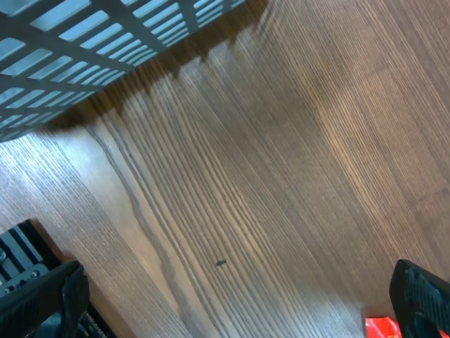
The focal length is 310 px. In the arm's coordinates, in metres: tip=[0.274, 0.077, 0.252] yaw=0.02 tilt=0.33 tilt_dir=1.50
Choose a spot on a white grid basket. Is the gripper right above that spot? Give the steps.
White grid basket: pixel (51, 56)
Going straight down, the gripper lands at: (232, 170)
Offset right in the picture ≈ -0.100 m
Offset up in the picture ≈ 0.085 m
Picture right, in the arm's axes = (cos(yaw), sin(yaw)) = (cos(0.02), sin(0.02)) = (1.000, 0.020)
Picture up, in the arm's axes = (-sin(yaw), cos(yaw)) = (-0.020, 1.000)
Move = offset right × picture right + offset up × picture up = -0.100 × (1.000, 0.020) + 0.085 × (-0.020, 1.000) = (-0.102, 0.083) m
Target = tip + move = (0.274, 0.077) + (-0.102, 0.083) = (0.172, 0.160) m
Distance to move = √((-0.102)² + 0.083²) = 0.132 m
Lined up (within 0.02 m)? 0.132 ≥ 0.02, so no
